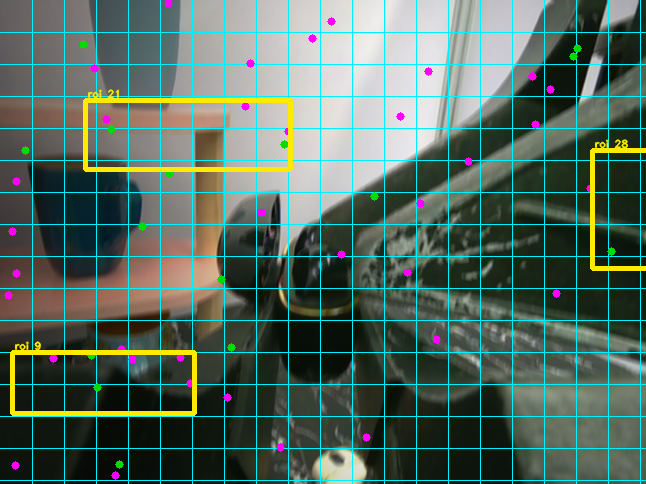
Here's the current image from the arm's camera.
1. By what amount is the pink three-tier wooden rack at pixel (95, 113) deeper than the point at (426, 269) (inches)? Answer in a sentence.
The gap is 10.0 in.
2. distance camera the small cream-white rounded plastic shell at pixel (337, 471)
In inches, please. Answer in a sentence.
The camera is 17.4 in from the small cream-white rounded plastic shell at pixel (337, 471).
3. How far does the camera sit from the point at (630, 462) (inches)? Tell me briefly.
1.2 in, roughly.
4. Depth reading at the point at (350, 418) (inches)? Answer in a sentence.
It's roughly 21.7 in from the lens.
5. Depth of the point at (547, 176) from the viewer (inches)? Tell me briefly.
Estimated at 3.4 in.
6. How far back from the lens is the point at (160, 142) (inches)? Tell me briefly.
25.9 in from the camera.
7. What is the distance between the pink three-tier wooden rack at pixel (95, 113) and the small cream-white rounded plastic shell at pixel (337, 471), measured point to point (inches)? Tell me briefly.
Somewhere around 15.7 in.
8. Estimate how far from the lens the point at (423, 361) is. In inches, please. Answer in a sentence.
It's roughly 3.3 in from the lens.
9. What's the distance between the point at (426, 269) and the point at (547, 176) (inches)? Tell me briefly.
1.2 in
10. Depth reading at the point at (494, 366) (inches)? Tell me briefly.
Around 27.2 in.
